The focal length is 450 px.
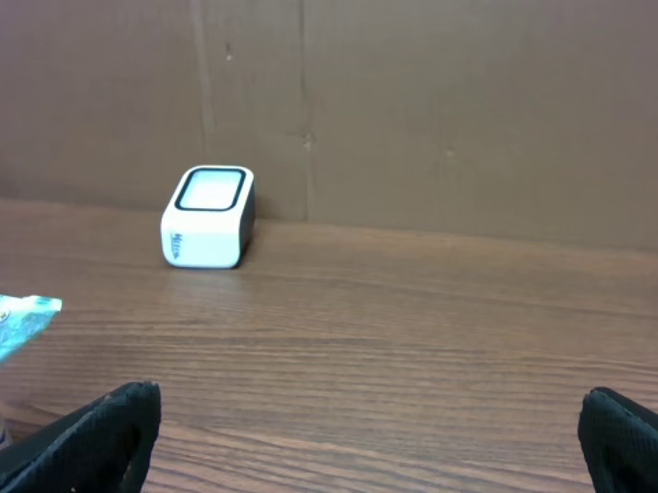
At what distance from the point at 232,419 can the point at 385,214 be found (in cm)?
37.6

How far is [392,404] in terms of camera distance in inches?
13.15

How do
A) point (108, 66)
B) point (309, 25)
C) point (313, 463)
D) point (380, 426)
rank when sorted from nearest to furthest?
point (313, 463) → point (380, 426) → point (309, 25) → point (108, 66)

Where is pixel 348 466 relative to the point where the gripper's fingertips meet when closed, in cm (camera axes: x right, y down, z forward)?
(0.5, 10.8, 19.4)

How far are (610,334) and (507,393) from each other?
14.6cm

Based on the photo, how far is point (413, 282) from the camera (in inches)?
19.54

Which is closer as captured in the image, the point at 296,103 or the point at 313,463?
the point at 313,463

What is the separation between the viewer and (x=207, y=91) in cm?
61.2

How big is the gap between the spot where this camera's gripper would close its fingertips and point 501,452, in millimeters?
248

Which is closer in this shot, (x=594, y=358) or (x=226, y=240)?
(x=594, y=358)

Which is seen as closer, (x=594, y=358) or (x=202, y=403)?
(x=202, y=403)

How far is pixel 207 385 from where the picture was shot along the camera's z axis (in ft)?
1.180

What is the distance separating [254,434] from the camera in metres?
0.315

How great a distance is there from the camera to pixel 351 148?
598 mm

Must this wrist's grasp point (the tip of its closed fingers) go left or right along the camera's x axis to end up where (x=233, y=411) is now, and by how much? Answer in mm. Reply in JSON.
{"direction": "left", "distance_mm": 77}

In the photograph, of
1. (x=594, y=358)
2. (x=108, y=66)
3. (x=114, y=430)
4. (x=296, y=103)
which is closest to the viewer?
(x=114, y=430)

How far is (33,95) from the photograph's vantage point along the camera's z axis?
0.679 m

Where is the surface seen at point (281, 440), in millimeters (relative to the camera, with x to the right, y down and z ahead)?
(-32, 133, 309)

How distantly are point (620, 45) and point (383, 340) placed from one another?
0.428 m

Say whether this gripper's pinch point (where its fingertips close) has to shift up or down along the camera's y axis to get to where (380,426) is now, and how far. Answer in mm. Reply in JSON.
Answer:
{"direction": "down", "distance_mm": 94}

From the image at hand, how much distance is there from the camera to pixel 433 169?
0.584 metres

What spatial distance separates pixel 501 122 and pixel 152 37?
0.463 metres

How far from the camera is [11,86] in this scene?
26.88 inches

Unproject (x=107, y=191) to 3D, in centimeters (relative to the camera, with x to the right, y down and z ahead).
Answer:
(-34.2, -8.7, 72.1)

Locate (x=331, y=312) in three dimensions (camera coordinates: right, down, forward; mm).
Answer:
(3, 66, 446)

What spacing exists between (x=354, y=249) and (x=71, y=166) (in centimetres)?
47.0

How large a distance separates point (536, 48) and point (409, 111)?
16.4 centimetres
